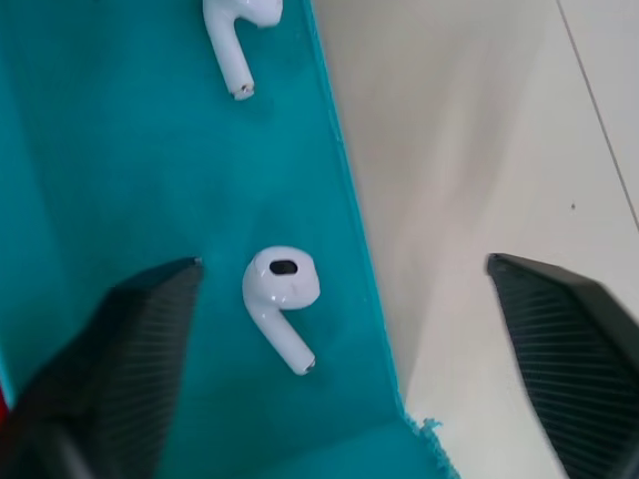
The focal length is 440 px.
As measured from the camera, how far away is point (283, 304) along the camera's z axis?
0.128 meters

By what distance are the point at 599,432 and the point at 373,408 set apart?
95 mm

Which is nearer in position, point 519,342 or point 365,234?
point 519,342

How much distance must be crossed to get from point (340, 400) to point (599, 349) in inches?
3.91

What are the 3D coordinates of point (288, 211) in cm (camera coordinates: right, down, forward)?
(-1.0, -0.9, 14.4)

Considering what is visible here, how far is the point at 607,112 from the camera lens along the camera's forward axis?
0.540ft

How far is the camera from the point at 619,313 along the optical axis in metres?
0.069

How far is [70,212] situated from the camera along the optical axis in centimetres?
12.8

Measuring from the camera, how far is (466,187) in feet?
0.517

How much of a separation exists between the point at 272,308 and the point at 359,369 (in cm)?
4.1

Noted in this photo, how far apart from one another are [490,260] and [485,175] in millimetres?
65

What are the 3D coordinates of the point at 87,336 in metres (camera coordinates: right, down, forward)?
(-0.034, 0.014, 0.064)

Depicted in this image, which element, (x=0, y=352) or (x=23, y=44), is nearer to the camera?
(x=0, y=352)

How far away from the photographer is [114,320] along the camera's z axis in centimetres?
6.6

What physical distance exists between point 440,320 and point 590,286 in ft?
0.276

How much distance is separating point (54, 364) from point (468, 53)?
6.10 inches

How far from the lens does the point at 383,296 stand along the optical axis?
0.497 feet

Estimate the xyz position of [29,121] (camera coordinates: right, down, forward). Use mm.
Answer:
(-83, -34, 125)

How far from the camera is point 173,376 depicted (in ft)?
0.274

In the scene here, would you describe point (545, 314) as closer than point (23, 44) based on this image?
Yes

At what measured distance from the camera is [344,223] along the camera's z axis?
14.9 cm
